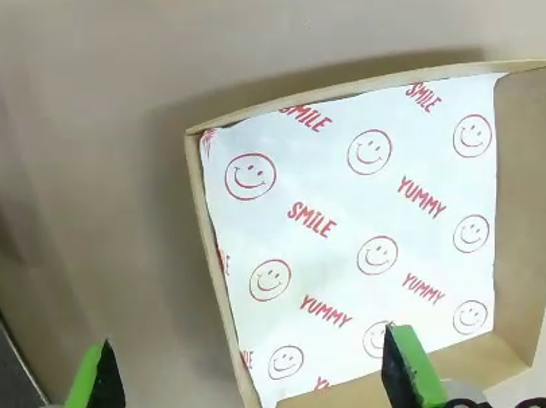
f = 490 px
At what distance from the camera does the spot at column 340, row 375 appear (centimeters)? 21 centimeters
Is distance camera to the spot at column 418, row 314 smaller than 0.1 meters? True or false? False
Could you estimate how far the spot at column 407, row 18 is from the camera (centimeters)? 17 centimeters
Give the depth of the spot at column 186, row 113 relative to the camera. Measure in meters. 0.16 meters
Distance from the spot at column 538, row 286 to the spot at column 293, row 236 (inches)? 5 inches
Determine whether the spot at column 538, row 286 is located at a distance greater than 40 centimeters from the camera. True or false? False
